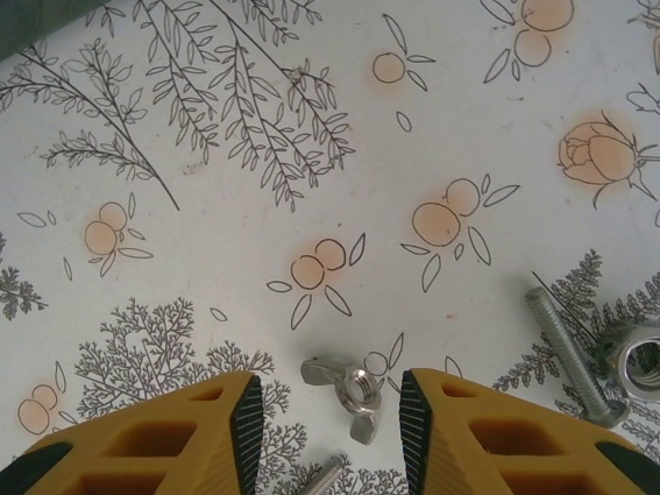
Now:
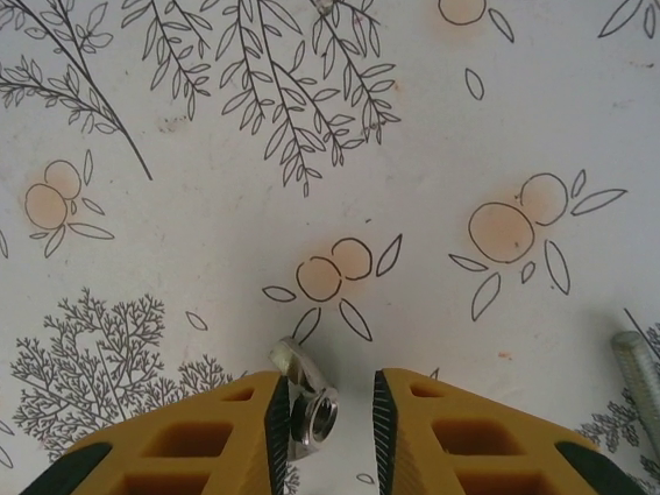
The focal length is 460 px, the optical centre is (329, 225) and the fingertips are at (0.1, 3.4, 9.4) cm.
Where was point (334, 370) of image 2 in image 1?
[326, 342]
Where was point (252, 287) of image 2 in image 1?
[258, 283]
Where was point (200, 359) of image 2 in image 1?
[223, 344]
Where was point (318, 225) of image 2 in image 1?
[303, 232]
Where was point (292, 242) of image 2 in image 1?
[286, 247]
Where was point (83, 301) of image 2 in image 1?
[130, 307]
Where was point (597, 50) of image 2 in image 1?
[484, 92]
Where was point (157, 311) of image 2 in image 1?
[188, 310]
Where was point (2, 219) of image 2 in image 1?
[67, 250]
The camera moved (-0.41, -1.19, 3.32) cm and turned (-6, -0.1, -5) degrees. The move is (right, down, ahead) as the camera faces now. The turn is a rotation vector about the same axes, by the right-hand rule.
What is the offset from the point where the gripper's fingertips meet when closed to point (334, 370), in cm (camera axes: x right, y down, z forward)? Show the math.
In image 1: (326, 342)
Lens distortion: small
Without the rotation = (326, 342) rotated by (6, 0.1, 5) degrees = (319, 291)
Disparity in y = 291 - 370 = -79 px
Pixels from centre = 291 - 225 = 66 px
Depth = (focal length * move down - pixels from centre * move ahead) / disparity = (460 * (-1.19) - 66 * 3.32) / (-79) = (-547.4 - 219.12) / (-79) = -766.52 / (-79) = 9.7 cm
Right of the camera = (x - centre x) * depth / focal length = (334 - 329) * 9.7 / 460 = 0.1 cm
Down from the camera = (y - centre y) * depth / focal length = (370 - 225) * 9.7 / 460 = 3.1 cm
Offset = (right, down, depth) - fingertips = (0.1, 3.1, 9.7) - (0.1, 3.4, 9.4) = (0.0, -0.3, 0.3) cm
Between the fingers? yes
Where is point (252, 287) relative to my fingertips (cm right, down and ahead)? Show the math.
In image 1: (258, 283)
Lens distortion: small
Without the rotation = (258, 283) rotated by (6, 0.1, 5) degrees = (257, 228)
Disparity in y = 228 - 287 = -59 px
Pixels from centre = 228 - 225 = 3 px
Depth = (focal length * move down - pixels from centre * move ahead) / disparity = (460 * (-1.19) - 3 * 3.32) / (-59) = (-547.4 - 9.96) / (-59) = -557.36 / (-59) = 9.4 cm
Right of the camera = (x - centre x) * depth / focal length = (252 - 329) * 9.4 / 460 = -1.6 cm
Down from the camera = (y - centre y) * depth / focal length = (287 - 225) * 9.4 / 460 = 1.3 cm
Offset = (right, down, depth) - fingertips = (-1.6, 1.3, 9.4) - (0.1, 3.4, 9.4) = (-1.7, -2.1, 0.0) cm
Between the fingers? no
